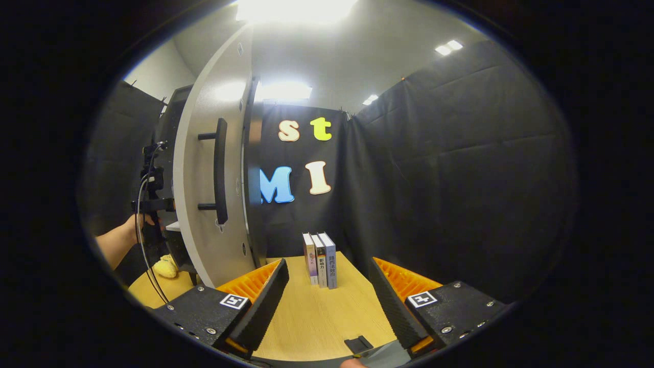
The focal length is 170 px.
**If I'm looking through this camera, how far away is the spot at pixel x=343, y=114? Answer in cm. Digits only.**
138.2

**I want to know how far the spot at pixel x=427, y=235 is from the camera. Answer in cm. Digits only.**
62.3

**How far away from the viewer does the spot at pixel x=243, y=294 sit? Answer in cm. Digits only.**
7.4

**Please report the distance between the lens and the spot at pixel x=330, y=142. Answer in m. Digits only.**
1.260

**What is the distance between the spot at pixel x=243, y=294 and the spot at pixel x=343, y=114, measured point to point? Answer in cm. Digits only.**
157.5

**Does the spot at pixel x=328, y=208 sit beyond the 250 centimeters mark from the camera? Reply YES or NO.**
NO.

